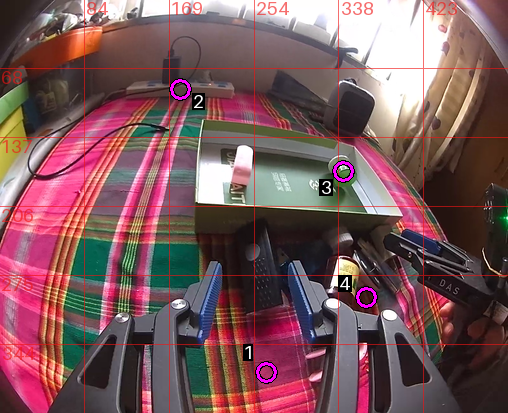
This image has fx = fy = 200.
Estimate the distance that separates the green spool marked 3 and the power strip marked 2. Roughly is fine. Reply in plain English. The distance of the green spool marked 3 from the power strip marked 2 is about 38 cm.
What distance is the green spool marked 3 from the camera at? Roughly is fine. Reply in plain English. The camera is separated from the green spool marked 3 by 23 cm.
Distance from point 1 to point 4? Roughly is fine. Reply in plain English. Taking depth into account, point 4 and point 1 are 12 cm apart.
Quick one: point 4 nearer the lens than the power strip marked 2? Yes.
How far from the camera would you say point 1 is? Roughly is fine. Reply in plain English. The scene depth at point 1 is 10 cm.
